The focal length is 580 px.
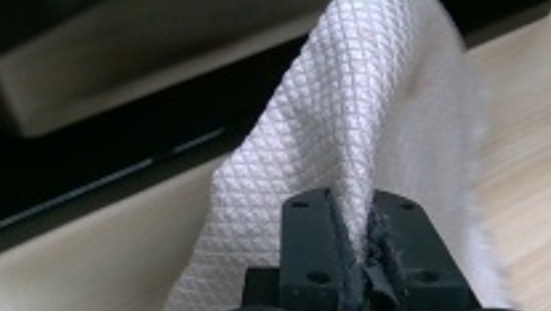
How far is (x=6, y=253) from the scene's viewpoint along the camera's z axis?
0.186 m

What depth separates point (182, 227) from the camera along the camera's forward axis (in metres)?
0.193

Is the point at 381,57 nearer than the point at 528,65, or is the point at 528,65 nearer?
the point at 381,57

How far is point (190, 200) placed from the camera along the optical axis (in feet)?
0.652

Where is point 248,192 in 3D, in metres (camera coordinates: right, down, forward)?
(-0.006, 0.008, 0.123)

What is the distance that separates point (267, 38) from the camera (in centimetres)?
24.0

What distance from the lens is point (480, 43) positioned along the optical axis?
24.3 cm

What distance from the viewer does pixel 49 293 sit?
17.9 cm

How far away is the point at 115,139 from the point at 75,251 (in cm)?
4.1

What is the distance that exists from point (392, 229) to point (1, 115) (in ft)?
0.557

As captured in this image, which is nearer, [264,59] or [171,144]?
[171,144]

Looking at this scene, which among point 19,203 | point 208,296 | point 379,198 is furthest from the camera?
point 19,203

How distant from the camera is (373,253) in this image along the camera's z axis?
9.6cm

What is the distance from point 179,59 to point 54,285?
0.099 meters

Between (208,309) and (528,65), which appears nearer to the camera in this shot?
(208,309)

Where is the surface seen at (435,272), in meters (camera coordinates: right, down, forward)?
(0.023, 0.017, 0.080)

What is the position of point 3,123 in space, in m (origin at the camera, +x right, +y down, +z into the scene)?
(-0.096, -0.011, 0.210)

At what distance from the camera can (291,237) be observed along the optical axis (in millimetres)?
90

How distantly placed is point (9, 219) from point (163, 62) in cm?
8.4

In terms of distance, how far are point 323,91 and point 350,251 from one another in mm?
36

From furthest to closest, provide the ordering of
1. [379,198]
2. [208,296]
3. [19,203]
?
[19,203] > [208,296] > [379,198]

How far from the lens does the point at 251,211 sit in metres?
0.123

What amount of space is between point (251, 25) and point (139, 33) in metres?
0.045
